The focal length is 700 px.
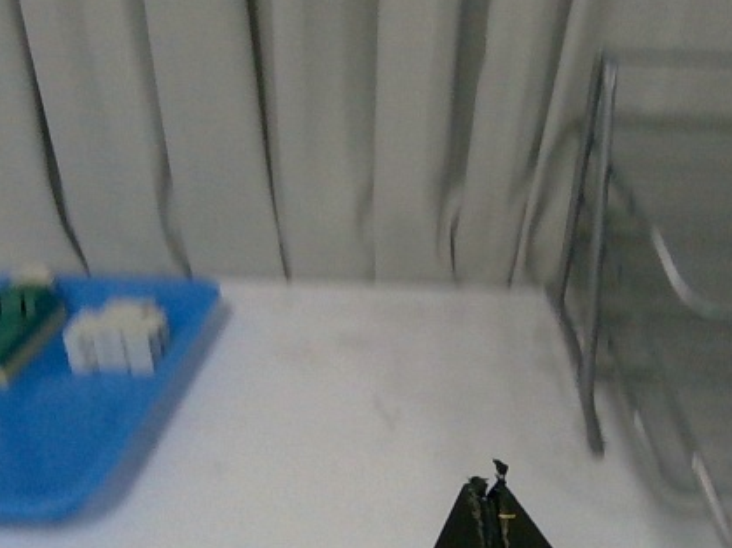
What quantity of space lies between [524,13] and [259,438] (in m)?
0.410

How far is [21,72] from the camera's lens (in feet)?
2.224

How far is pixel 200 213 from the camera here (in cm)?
72.5

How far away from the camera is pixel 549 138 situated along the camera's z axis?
643 millimetres

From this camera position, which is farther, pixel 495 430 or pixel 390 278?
pixel 390 278

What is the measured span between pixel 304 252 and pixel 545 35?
1.027 feet

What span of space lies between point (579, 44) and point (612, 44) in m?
0.029

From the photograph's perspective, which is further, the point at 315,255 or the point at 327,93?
the point at 315,255

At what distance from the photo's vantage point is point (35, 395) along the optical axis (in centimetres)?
58.5

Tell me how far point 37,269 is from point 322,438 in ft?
1.269

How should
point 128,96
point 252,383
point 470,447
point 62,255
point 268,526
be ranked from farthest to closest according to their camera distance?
point 62,255 → point 128,96 → point 252,383 → point 470,447 → point 268,526

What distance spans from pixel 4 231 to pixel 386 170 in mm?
412

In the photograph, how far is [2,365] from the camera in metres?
0.601

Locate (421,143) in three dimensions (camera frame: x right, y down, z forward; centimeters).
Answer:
(5.3, -12.0, 66.1)

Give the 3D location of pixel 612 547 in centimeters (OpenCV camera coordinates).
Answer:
(15.5, 17.2, 41.6)

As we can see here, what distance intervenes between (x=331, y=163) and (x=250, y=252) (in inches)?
5.36

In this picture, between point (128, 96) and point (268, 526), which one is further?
point (128, 96)

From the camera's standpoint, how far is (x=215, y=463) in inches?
19.71

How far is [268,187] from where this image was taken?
2.326 feet

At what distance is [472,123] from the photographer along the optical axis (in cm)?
65.1

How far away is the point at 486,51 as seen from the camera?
0.614m

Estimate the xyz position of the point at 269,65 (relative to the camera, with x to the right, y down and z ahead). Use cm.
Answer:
(-8.6, -18.8, 65.7)

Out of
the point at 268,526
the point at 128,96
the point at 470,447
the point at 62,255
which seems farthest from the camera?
the point at 62,255
